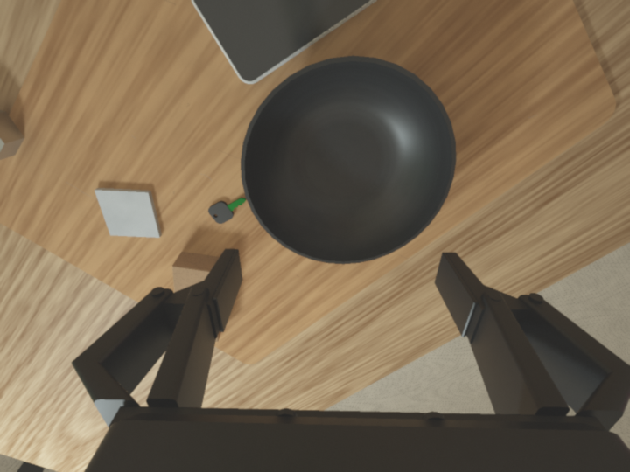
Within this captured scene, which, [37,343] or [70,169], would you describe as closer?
[70,169]

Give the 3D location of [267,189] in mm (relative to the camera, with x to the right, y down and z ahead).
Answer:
(-41, -41, 261)

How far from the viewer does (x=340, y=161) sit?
0.269m

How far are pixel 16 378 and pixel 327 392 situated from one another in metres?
0.470

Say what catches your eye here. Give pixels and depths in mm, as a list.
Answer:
- key (224, 210): 296 mm
- tile (129, 212): 296 mm
- bowl (348, 160): 269 mm

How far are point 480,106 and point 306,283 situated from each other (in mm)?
241

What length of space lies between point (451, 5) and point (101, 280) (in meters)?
0.427

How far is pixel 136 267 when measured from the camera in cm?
33.8

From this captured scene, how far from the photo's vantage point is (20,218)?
1.005ft

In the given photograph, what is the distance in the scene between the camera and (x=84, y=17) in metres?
0.219

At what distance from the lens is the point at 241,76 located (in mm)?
231

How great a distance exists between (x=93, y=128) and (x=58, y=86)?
0.036m

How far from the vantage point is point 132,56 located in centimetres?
23.1

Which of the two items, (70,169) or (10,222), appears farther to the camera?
(10,222)

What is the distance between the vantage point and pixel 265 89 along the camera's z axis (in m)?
0.243

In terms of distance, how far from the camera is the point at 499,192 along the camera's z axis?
28.9 cm

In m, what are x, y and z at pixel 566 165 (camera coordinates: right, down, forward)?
(0.232, -0.065, 0.277)

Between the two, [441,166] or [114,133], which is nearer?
[441,166]
